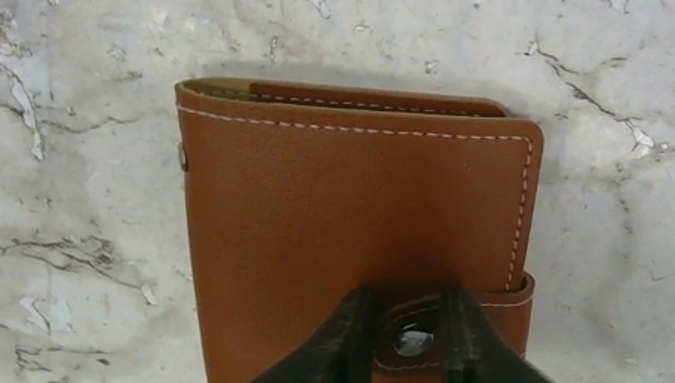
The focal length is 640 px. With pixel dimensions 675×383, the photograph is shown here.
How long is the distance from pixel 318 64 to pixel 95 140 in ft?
0.193

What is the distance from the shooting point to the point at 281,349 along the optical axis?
163 millimetres

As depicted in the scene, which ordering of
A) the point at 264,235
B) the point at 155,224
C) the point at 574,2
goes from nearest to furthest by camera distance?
1. the point at 574,2
2. the point at 264,235
3. the point at 155,224

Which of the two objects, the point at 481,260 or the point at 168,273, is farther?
the point at 168,273

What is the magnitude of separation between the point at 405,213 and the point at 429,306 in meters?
0.022

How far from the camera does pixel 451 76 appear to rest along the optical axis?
0.141 m

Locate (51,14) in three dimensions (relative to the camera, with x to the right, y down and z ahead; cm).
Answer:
(-6.2, -3.9, 15.5)

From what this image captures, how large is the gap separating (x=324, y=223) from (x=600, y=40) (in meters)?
0.072

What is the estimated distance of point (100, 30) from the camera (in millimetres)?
154

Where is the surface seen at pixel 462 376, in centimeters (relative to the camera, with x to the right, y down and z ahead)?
(1.8, 2.7, 9.2)

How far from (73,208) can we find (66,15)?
0.049 metres

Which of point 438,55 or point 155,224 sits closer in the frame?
point 438,55

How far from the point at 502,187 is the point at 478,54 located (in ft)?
0.097

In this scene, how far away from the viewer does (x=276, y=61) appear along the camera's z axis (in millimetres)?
148

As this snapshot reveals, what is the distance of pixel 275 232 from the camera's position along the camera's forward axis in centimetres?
15.1

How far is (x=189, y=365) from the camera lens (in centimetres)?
19.1

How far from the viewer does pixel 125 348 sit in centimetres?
19.3

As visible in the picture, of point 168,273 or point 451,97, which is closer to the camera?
point 451,97

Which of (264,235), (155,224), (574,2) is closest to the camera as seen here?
(574,2)

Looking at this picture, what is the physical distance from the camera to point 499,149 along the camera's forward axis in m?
0.137

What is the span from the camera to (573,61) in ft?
0.440

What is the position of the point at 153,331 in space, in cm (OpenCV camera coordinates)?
(-5.1, 4.0, 18.8)

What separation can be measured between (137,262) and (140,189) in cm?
2.2
